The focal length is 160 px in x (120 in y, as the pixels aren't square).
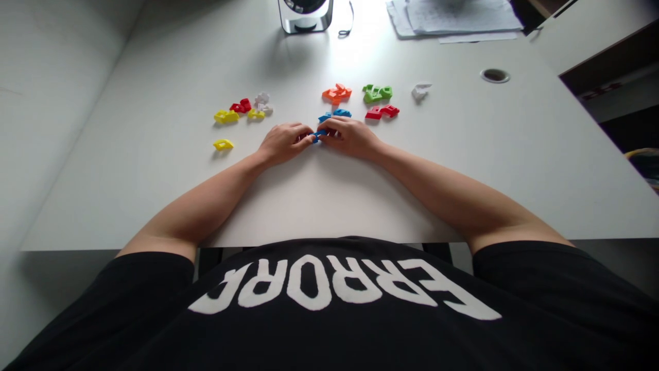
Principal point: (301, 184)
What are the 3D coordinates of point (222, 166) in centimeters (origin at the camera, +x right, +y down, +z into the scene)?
(-17.7, -5.5, 36.2)

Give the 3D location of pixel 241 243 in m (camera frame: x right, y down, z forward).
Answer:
(-0.110, 0.144, 0.295)

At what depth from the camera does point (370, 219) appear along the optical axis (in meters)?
0.294

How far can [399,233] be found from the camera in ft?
0.934

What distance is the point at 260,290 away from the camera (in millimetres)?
183

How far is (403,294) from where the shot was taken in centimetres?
16.4

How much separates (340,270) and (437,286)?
0.369 feet

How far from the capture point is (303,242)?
0.925 ft

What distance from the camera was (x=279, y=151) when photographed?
0.303 meters

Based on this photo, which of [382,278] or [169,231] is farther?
[169,231]

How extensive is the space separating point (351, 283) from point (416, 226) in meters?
0.192

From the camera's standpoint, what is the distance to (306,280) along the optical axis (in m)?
0.206

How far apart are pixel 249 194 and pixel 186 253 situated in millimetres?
152

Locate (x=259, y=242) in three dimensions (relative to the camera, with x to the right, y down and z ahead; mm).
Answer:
(-76, 139, 292)

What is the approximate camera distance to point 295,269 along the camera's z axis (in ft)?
0.756

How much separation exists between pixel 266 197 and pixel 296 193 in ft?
0.193

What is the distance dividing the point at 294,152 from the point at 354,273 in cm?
27.4

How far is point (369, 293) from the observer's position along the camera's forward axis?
16.4 centimetres

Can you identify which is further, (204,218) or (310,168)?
(310,168)

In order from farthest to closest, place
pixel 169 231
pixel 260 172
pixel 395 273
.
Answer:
pixel 260 172 > pixel 169 231 > pixel 395 273

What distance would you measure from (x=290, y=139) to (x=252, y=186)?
0.143 m

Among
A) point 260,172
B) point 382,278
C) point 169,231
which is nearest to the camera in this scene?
point 382,278
